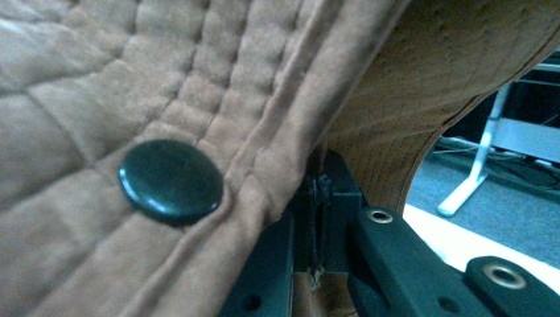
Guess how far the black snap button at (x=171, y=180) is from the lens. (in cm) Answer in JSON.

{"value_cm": 5.4}

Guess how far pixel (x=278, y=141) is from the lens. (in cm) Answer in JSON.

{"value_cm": 6.2}

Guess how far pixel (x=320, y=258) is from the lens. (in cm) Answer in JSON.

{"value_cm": 8.1}

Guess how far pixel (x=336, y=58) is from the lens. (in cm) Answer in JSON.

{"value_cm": 5.5}

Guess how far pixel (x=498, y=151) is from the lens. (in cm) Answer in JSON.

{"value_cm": 172.5}

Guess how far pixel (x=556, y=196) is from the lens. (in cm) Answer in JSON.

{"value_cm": 147.2}

